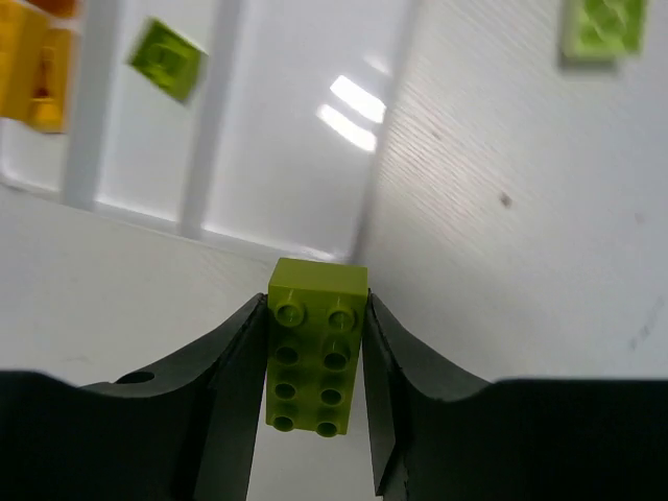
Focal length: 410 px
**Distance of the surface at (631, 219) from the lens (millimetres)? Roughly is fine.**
229

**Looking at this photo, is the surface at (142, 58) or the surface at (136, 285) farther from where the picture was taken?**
surface at (136, 285)

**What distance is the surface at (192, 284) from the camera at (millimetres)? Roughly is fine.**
277

